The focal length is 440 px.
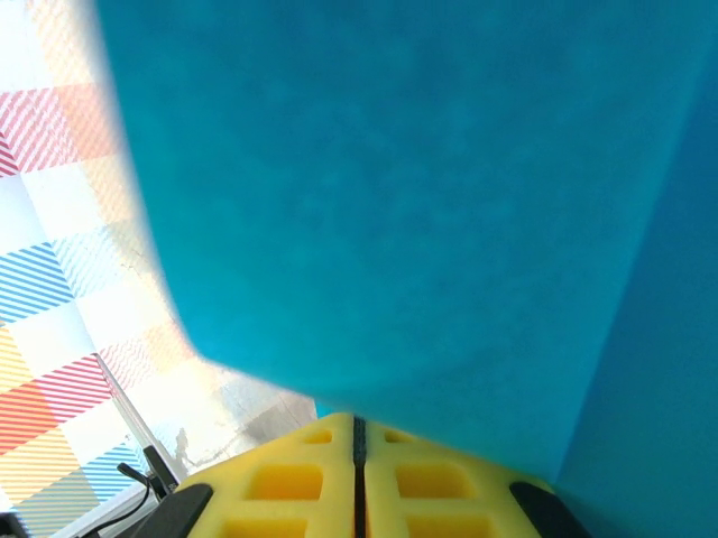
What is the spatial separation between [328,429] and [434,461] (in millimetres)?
21

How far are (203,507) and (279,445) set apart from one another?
1.9 centimetres

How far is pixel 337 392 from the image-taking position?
0.218 feet

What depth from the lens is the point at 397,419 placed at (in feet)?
0.218

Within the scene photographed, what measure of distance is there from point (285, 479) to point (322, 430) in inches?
0.48

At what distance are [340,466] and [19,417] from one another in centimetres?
70.0

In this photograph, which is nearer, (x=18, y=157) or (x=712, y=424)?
(x=712, y=424)

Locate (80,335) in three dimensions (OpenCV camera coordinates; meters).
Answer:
(-0.378, 0.090, 0.605)

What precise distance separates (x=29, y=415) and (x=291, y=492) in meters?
0.691

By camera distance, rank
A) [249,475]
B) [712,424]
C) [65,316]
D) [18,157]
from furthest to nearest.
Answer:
[65,316], [18,157], [249,475], [712,424]

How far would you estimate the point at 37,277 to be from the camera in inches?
21.74

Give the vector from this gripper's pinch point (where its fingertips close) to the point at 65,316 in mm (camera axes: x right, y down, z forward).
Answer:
(-388, 27, 493)

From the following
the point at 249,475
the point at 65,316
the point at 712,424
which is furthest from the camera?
the point at 65,316

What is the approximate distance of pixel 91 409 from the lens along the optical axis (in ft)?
2.113

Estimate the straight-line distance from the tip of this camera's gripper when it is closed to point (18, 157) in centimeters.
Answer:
57.3

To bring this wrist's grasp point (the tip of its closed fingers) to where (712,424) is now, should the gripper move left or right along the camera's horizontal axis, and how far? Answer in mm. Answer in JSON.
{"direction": "right", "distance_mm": 35}

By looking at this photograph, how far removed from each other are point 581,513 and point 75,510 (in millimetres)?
831

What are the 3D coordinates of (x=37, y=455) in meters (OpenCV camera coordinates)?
(-0.442, 0.259, 0.611)

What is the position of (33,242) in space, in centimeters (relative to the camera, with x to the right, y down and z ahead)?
(-39.6, -3.5, 54.0)

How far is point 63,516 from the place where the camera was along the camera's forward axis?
0.658 metres

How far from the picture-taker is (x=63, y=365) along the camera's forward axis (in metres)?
0.602

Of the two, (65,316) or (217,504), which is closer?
(217,504)

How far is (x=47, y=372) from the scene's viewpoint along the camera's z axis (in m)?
0.591

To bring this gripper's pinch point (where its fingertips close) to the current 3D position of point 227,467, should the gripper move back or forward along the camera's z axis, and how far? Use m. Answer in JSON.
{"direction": "back", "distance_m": 0.025}

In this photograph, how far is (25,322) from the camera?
0.557 m

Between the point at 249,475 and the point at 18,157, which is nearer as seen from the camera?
the point at 249,475

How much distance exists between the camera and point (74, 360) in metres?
0.610
